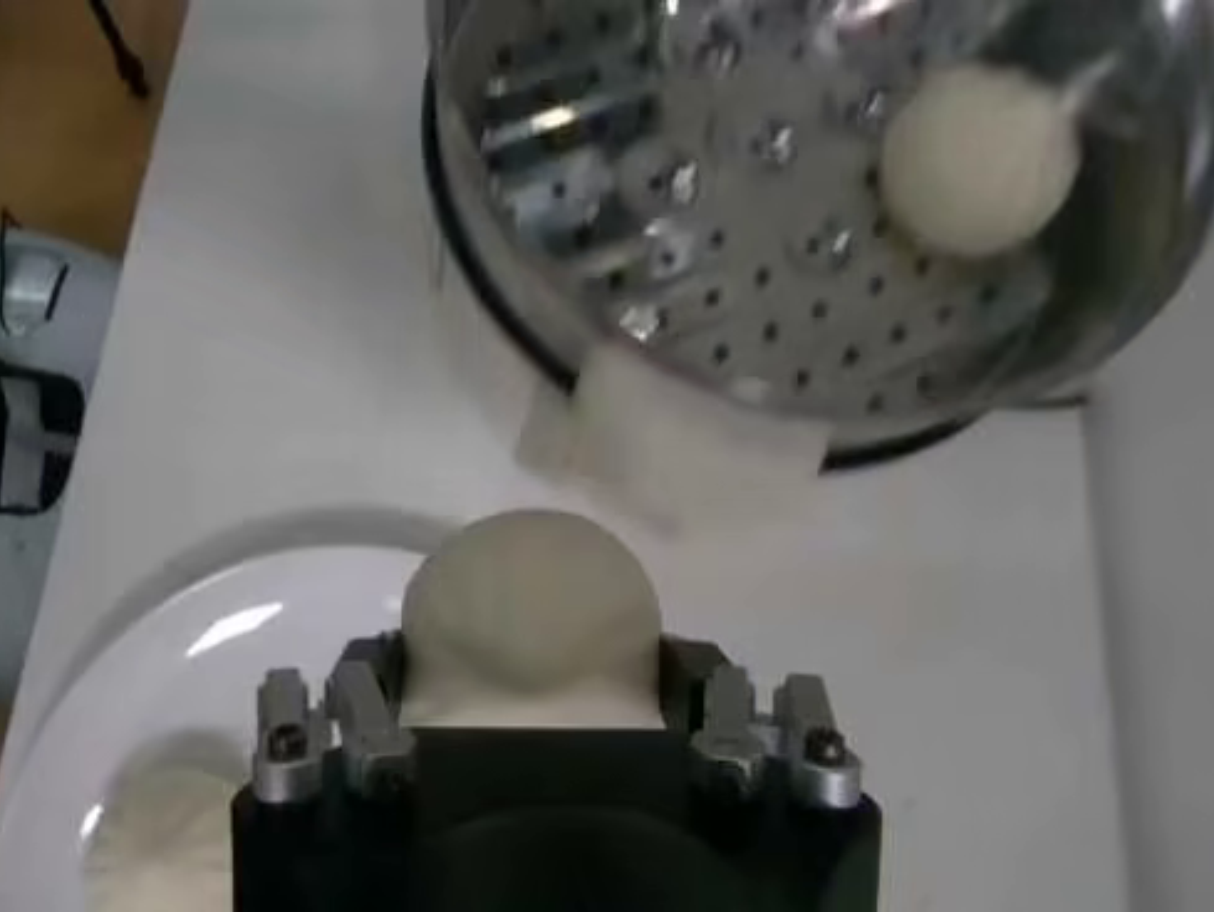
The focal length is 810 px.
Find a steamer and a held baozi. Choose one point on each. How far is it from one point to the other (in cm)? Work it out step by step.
Steamer: at (754, 296), depth ≈ 34.5 cm
Held baozi: at (526, 615), depth ≈ 21.0 cm
Difference across the image ≈ 15.1 cm
Depth difference = 34.5 - 21.0 = 13.5 cm
Straight-line distance = sqrt(difference across the image^2 + depth difference^2) = sqrt(15.1^2 + 13.5^2) = 20.3 cm
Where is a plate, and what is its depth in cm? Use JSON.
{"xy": [174, 682], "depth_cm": 40.7}
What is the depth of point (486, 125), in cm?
35.1
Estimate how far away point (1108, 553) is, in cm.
47.6
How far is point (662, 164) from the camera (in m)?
0.355
